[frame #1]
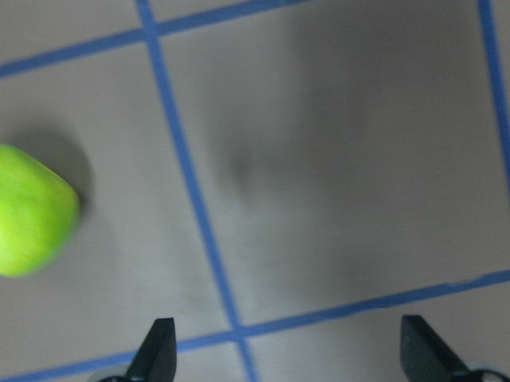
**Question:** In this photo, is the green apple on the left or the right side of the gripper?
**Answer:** left

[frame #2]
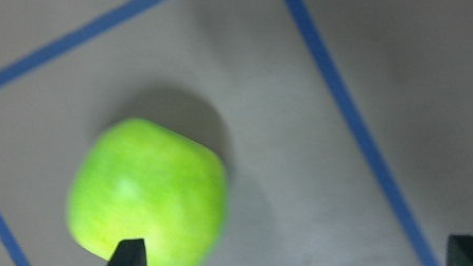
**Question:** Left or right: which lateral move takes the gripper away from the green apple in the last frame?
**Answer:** right

